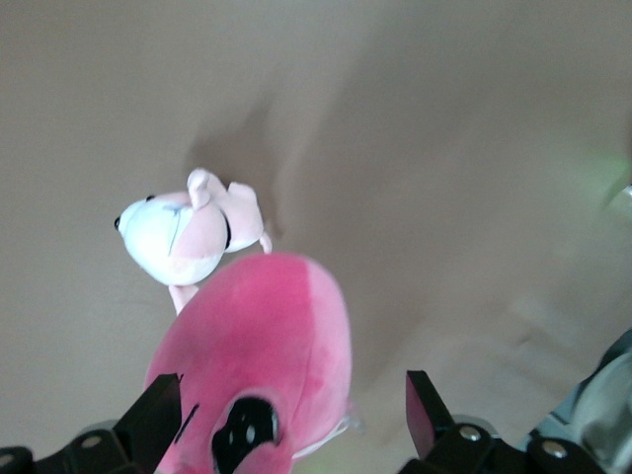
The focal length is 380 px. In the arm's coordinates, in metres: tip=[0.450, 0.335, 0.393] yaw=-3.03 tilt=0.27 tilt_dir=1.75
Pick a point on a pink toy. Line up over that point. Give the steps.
Pink toy: at (258, 348)
Spot straight below the gripper: (294, 338)
Offset right in the image ≈ -0.017 m
Offset up in the image ≈ -0.002 m
Image right, in the arm's axes = (cos(yaw), sin(yaw)) = (cos(-3.03), sin(-3.03)) = (-0.994, -0.111)
Image up, in the arm's axes = (-sin(yaw), cos(yaw)) = (0.111, -0.994)
Move = offset right × image right + offset up × image up = -0.017 × (-0.994, -0.111) + (-0.002) × (0.111, -0.994) = (0.017, 0.004) m
Target = tip + move = (0.450, 0.335) + (0.017, 0.004) = (0.467, 0.339) m
Length of the move = √(0.017² + 0.004²) = 0.017 m
Already lined up (within 0.02 m)? 0.017 < 0.02, so yes
